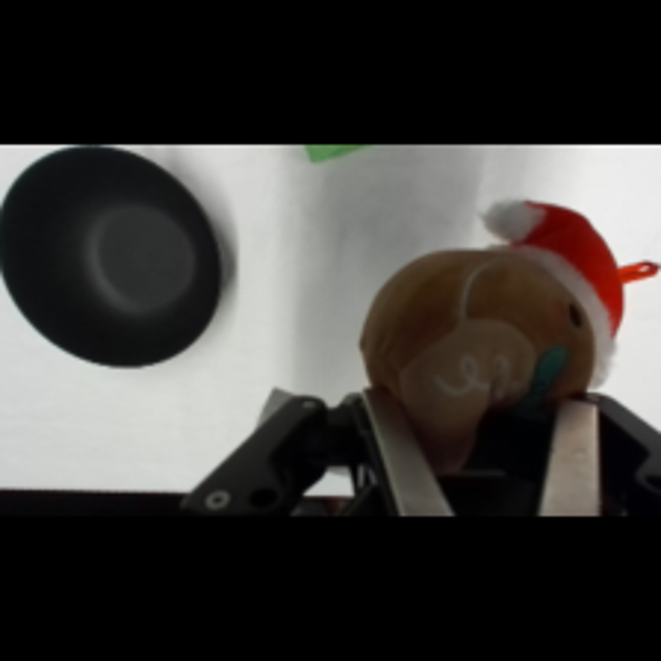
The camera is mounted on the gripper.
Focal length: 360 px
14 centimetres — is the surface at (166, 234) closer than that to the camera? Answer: Nope
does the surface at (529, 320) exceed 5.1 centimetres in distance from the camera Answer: Yep
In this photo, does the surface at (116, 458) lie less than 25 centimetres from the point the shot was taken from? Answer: Nope
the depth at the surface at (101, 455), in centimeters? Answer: 40.6 centimetres
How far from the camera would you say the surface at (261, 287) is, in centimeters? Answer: 35.6 centimetres
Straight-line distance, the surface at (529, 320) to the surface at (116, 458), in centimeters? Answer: 45.2 centimetres
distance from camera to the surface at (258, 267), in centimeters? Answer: 35.1 centimetres
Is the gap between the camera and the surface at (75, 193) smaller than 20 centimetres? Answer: Nope
